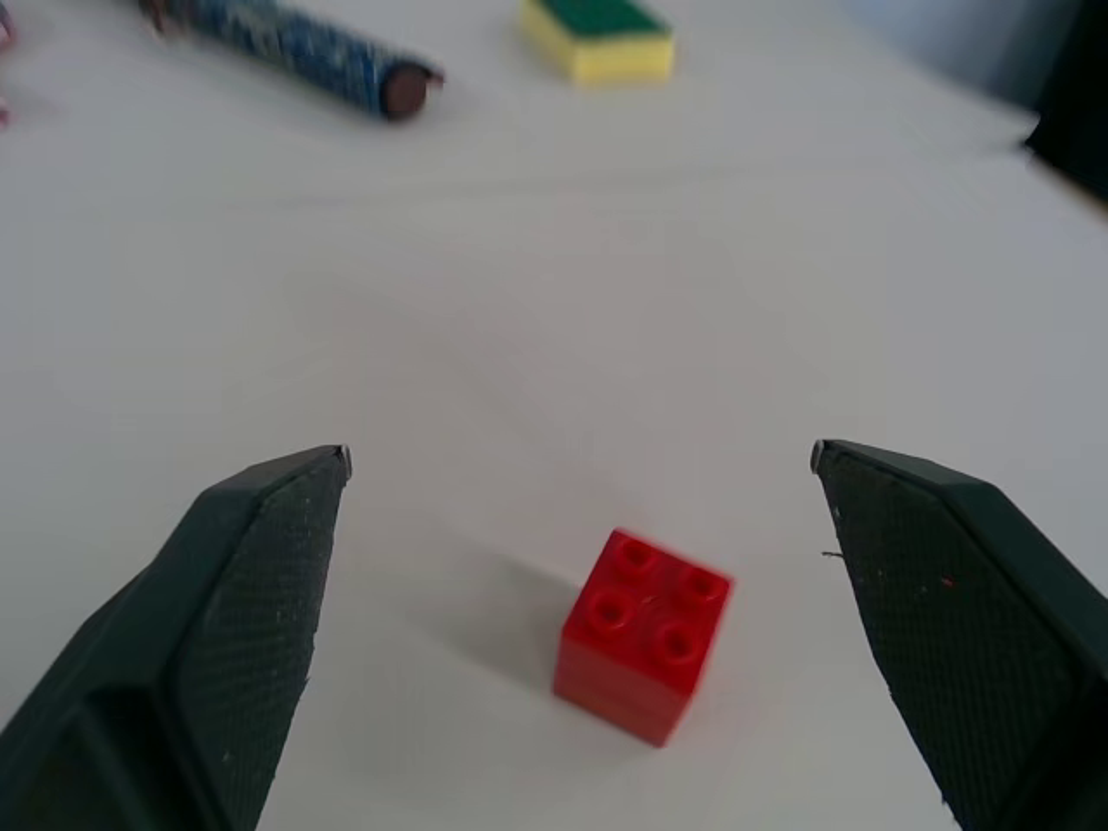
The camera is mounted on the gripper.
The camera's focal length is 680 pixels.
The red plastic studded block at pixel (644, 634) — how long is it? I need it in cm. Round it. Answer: 4
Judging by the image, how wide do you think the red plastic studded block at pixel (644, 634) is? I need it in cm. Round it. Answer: 3
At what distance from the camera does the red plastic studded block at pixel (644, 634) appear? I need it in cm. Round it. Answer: 15
